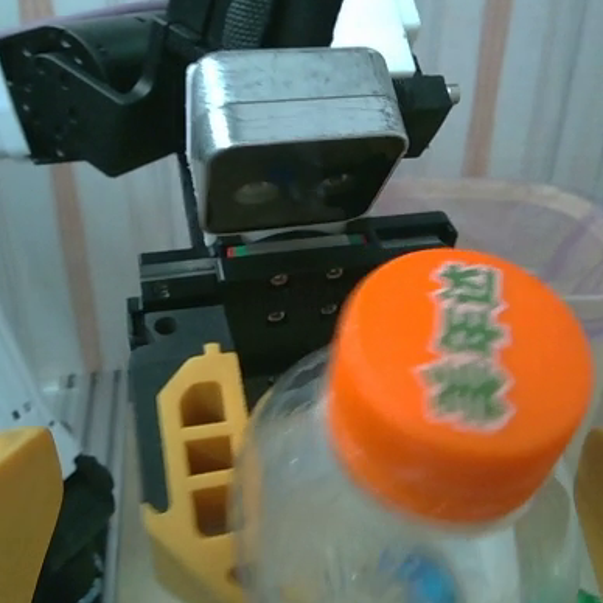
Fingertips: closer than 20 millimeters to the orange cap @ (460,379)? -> no
